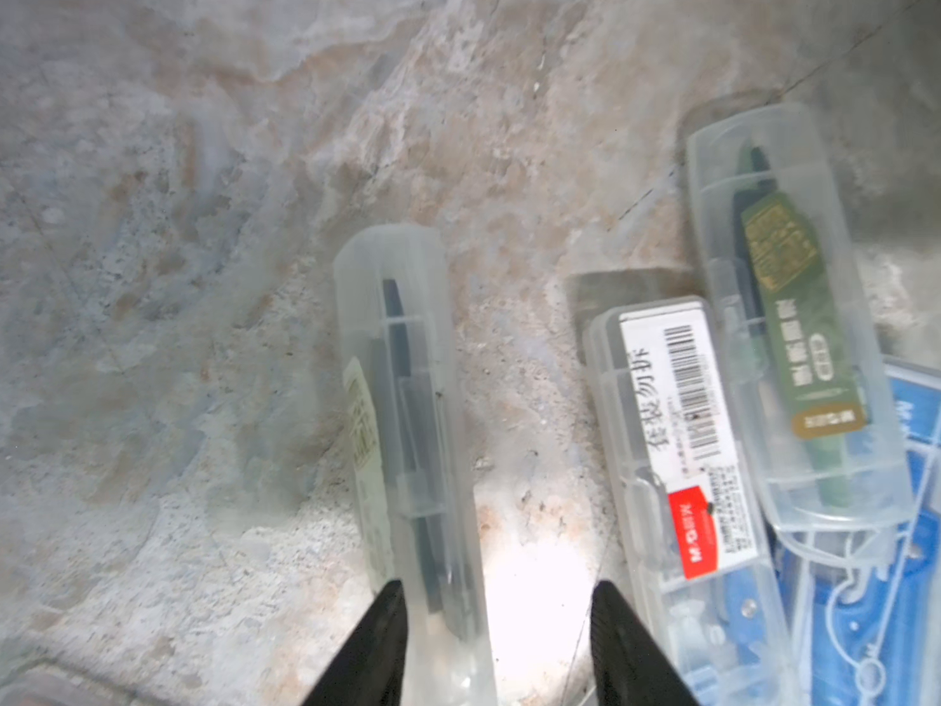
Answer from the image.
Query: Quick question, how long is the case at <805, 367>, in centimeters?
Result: 13.8 centimetres.
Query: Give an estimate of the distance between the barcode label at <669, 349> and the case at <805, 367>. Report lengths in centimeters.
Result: 4.5 centimetres.
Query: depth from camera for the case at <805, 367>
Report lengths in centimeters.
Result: 13.7 centimetres.
